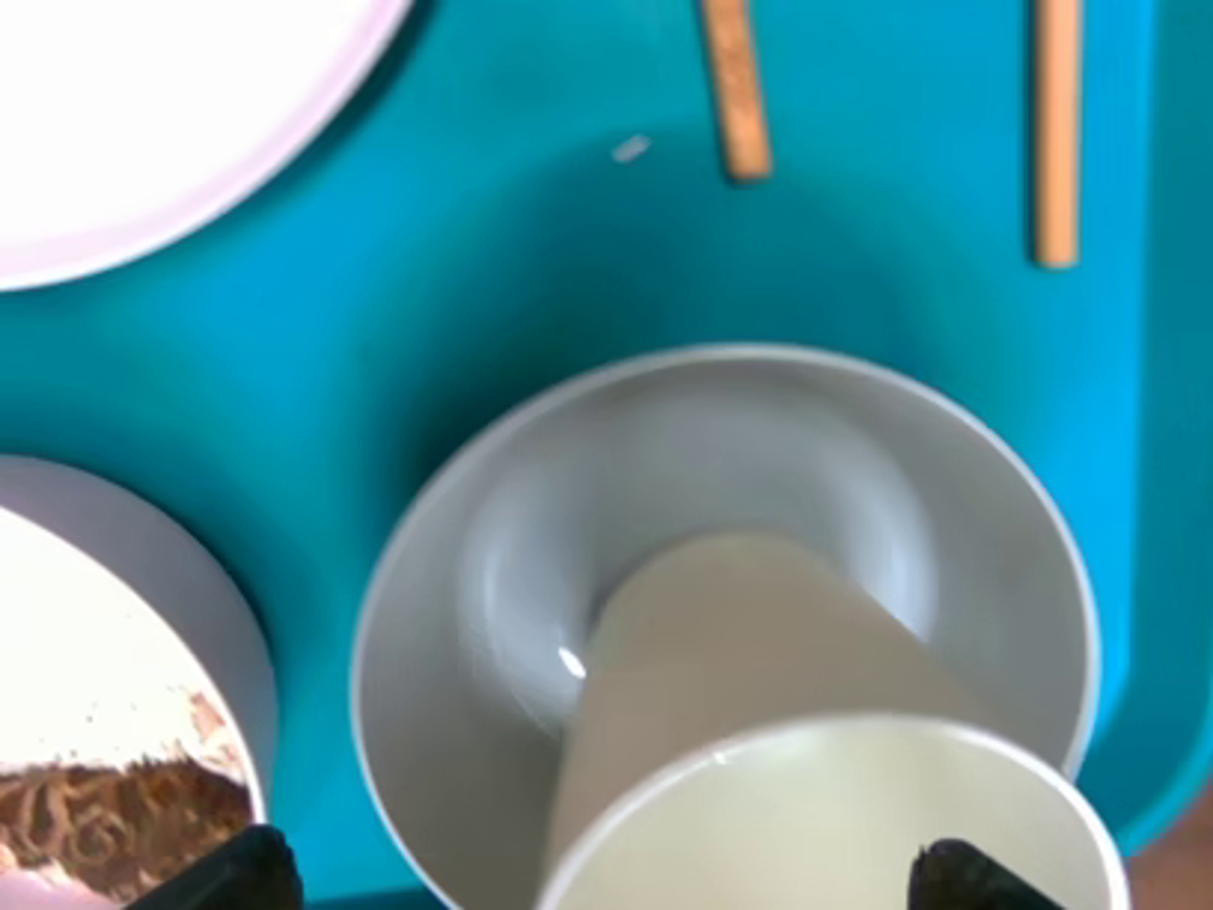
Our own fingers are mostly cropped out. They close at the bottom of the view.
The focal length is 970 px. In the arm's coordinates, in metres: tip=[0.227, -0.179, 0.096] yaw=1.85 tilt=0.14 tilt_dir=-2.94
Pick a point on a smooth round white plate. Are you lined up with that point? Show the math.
Smooth round white plate: at (60, 129)
Going straight down, the gripper lands at: (601, 555)
Error right in the image ~ -0.093 m
Error up in the image ~ 0.075 m
Image right, in the arm's axes = (cos(yaw), sin(yaw)) = (cos(1.85), sin(1.85)) = (-0.276, 0.961)
Image up, in the arm's axes = (-sin(yaw), cos(yaw)) = (-0.961, -0.276)
Move = error right * image right + error up * image up = -0.093 * (-0.276, 0.961) + 0.075 * (-0.961, -0.276) = (-0.046, -0.110) m
New position = tip + move = (0.227, -0.179) + (-0.046, -0.110) = (0.181, -0.289) m
Distance to move = sqrt((-0.046)**2 + (-0.110)**2) = 0.119 m
Lined up (within 0.02 m)? 0.119 >= 0.02, so no
